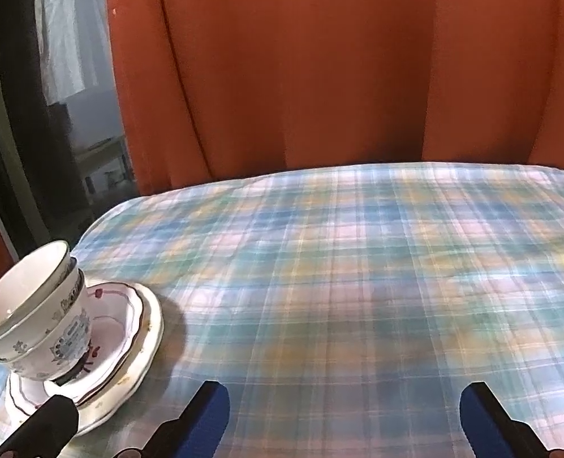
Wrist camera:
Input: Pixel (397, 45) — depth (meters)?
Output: 0.536 meters
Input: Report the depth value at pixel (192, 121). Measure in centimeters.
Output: 64.9 centimeters
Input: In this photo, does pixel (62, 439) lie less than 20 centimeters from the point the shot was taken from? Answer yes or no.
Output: yes
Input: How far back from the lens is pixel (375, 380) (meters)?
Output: 0.250 meters
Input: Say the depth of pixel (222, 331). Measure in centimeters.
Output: 33.4 centimeters
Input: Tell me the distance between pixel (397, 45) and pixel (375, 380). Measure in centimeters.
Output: 54.8 centimeters
